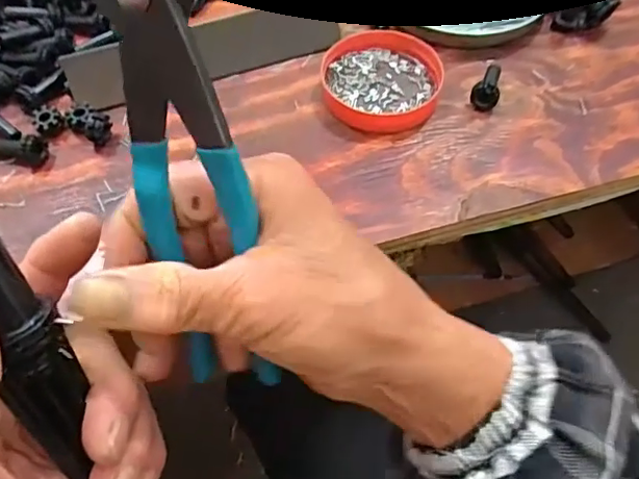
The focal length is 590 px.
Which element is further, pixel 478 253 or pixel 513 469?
pixel 478 253

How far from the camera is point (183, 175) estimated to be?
204mm

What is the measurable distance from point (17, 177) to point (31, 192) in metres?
0.01

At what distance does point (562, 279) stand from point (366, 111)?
956mm

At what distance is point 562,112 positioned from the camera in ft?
1.31

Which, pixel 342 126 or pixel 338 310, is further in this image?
pixel 342 126

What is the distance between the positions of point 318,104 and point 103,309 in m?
0.26

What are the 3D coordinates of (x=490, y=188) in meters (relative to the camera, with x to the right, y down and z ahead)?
(0.105, -0.031, 0.359)

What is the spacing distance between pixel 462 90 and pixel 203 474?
2.740 feet

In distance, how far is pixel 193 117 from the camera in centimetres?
17.8

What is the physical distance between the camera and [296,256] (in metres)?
0.19

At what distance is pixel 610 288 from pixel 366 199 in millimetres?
1067

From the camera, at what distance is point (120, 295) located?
0.609 ft

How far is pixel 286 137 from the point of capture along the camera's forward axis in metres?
0.39

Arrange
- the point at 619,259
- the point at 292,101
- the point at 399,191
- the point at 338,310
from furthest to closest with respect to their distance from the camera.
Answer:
1. the point at 619,259
2. the point at 292,101
3. the point at 399,191
4. the point at 338,310

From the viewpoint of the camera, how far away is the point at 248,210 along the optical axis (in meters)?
0.20

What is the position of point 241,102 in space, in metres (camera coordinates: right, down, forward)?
(-0.053, -0.093, 0.401)

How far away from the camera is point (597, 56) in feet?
1.41

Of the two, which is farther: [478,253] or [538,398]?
[478,253]

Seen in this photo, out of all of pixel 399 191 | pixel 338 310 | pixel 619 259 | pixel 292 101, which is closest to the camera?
pixel 338 310

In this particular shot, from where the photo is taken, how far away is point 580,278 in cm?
127.0

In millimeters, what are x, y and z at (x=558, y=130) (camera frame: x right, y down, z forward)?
(159, -72, 391)

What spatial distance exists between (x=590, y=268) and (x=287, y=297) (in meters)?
1.23
